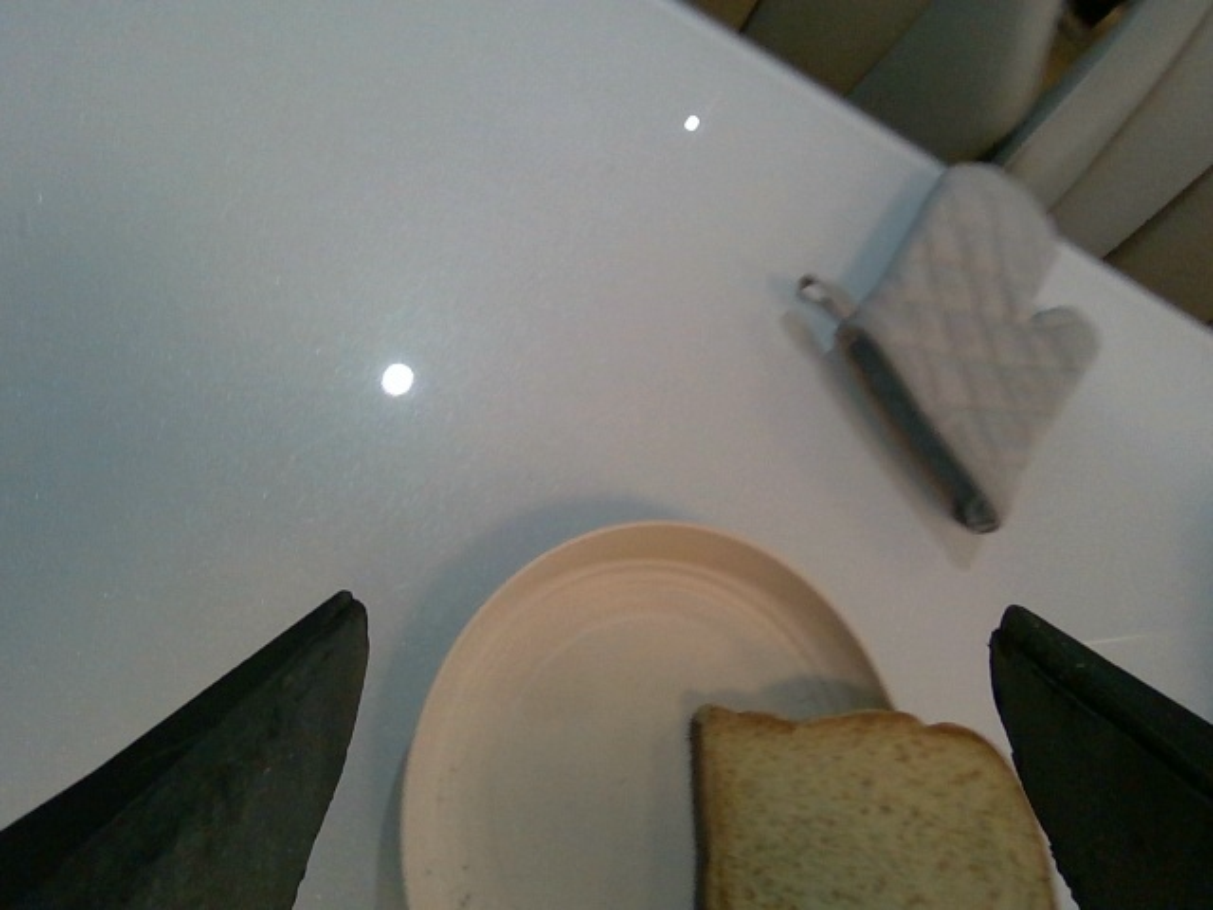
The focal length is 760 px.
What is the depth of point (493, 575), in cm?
32.1
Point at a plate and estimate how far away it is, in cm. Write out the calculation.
Position in the image: (569, 683)
Edge pixels: (476, 614), (693, 829)
Size in pixels = sqrt((693 - 476)^2 + (829 - 614)^2) = 305 px
Real size: about 12.2 cm
Distance from the camera = focal length * real size / size in pixels = 760 * 12.2 / 305 = 30.4 cm
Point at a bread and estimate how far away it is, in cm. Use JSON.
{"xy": [865, 818], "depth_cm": 28.4}
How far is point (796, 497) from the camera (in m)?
0.398
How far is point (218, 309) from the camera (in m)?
0.328
